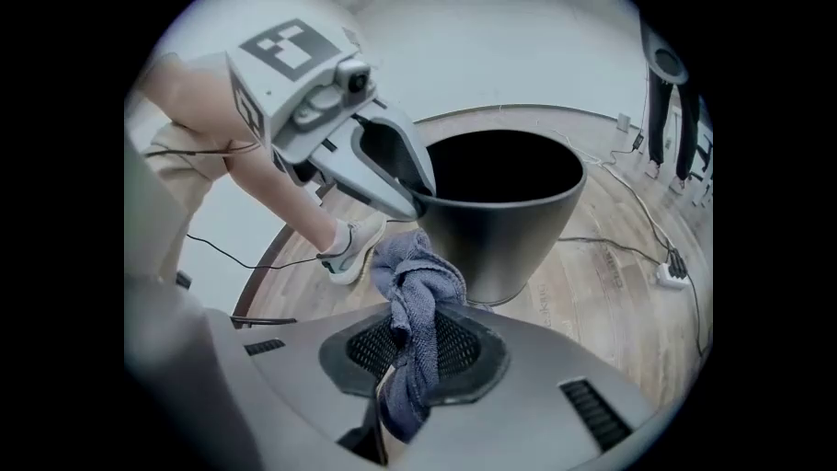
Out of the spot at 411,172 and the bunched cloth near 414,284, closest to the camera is the bunched cloth near 414,284.
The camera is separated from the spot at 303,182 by one hundred three millimetres.
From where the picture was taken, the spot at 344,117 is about eighty-four millimetres away.
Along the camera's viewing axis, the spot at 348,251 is three hundred forty-three millimetres out.
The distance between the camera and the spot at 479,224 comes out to one hundred one millimetres.
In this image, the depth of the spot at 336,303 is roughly three hundred fifty-six millimetres.
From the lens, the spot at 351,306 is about three hundred thirty-six millimetres away.
